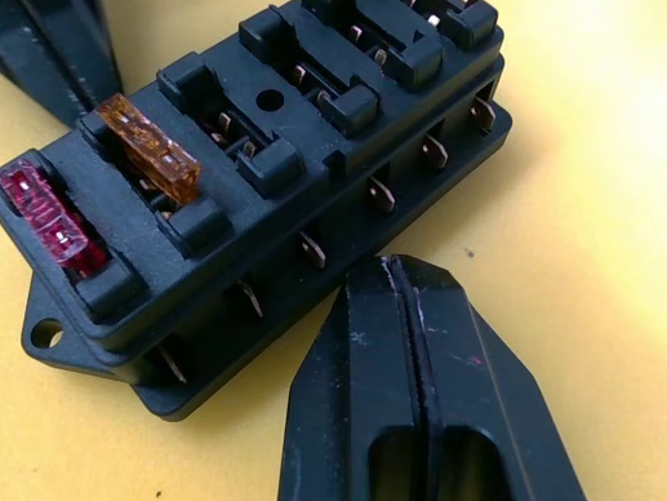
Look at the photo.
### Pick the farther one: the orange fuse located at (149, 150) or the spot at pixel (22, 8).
the spot at pixel (22, 8)

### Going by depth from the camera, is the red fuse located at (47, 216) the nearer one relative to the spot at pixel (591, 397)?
yes

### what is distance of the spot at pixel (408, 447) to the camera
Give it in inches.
about 2.3 inches

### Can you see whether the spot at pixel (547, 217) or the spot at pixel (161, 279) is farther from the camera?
the spot at pixel (547, 217)

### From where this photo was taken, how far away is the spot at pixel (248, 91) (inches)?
about 3.4 inches

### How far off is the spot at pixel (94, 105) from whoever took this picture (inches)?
about 3.9 inches

